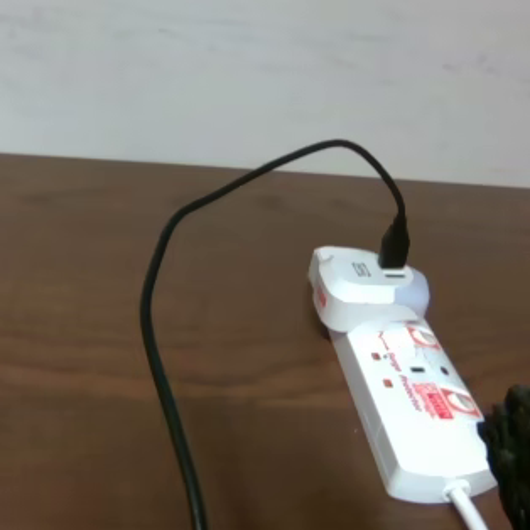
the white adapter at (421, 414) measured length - 0.163m
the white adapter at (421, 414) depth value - 0.300m
